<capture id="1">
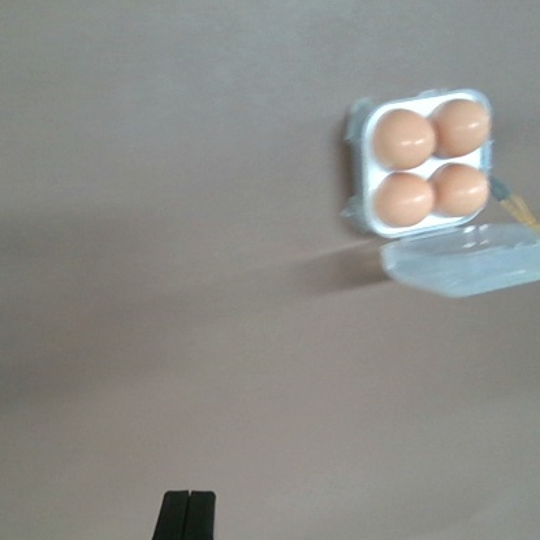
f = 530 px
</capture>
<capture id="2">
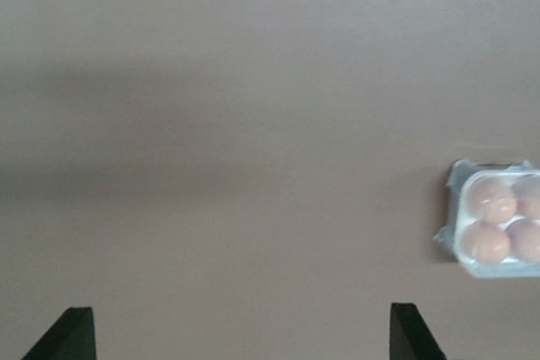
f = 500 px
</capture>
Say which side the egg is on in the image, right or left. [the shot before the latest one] right
